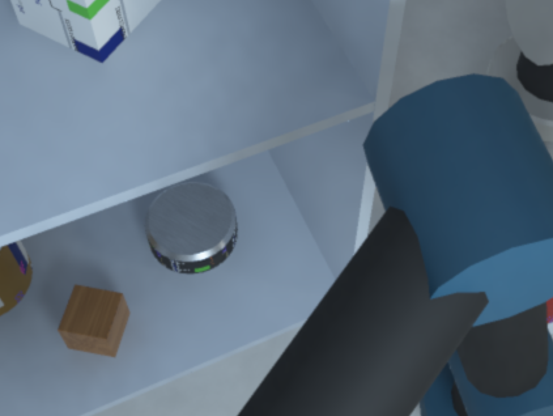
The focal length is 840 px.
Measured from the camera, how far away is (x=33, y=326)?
0.78 m

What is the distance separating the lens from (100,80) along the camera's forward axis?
534mm

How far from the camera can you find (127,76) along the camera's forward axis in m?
0.54

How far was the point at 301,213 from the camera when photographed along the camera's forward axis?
0.83 meters

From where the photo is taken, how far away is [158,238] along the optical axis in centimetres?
78.2

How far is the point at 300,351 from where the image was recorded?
1.226 ft

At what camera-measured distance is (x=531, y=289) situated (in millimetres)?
384

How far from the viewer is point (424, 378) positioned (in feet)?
1.21
